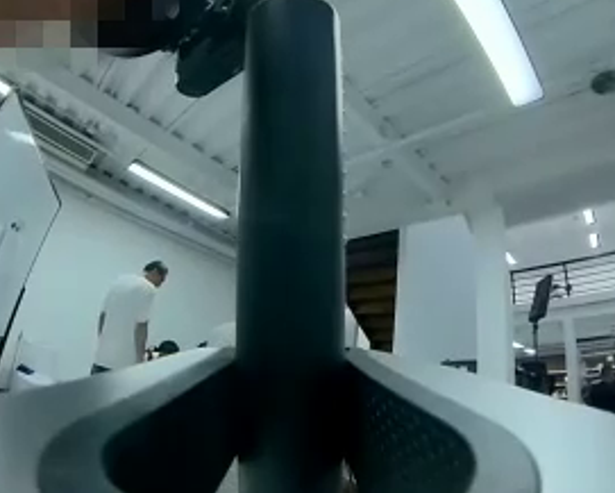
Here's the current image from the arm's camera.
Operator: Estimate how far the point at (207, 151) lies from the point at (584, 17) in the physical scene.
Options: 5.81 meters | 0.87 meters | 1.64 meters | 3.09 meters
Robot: 3.09 meters
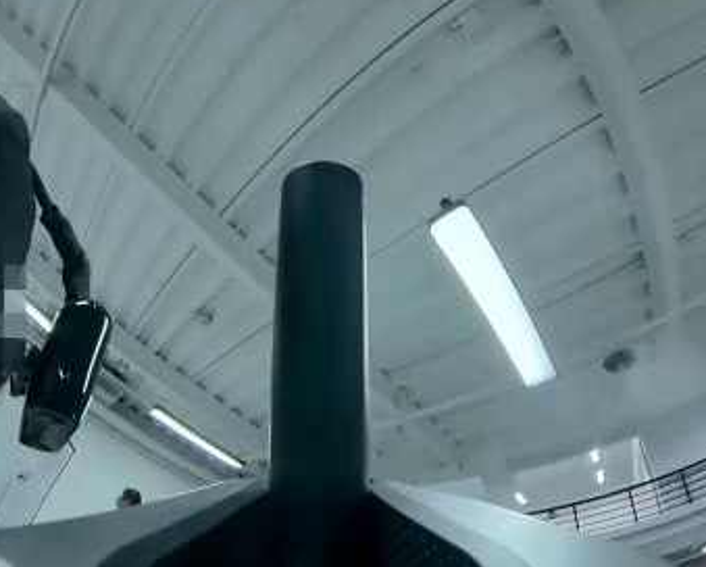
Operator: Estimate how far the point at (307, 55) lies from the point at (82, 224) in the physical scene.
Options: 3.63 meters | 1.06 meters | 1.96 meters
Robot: 1.96 meters
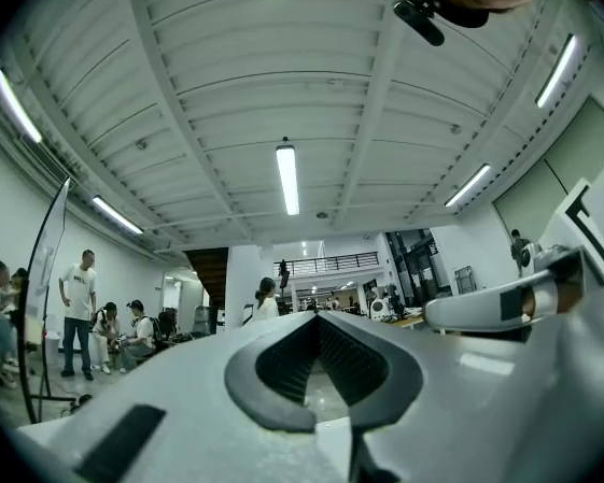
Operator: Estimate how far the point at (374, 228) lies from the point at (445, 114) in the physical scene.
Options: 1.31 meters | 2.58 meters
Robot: 2.58 meters
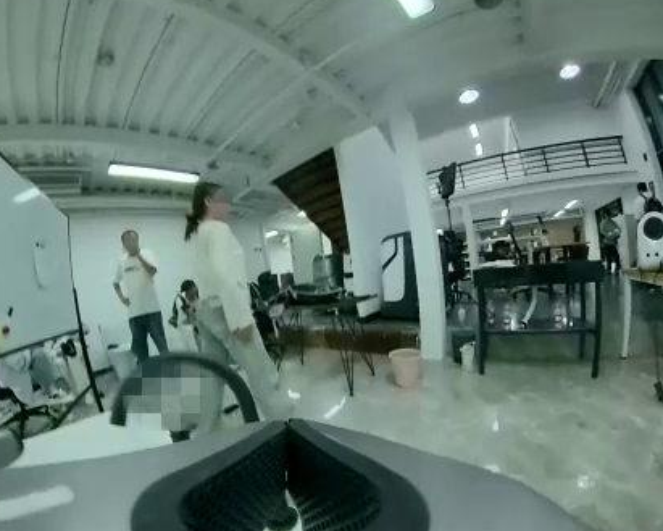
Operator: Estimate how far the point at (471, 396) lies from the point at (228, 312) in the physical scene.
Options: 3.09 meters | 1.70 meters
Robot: 1.70 meters
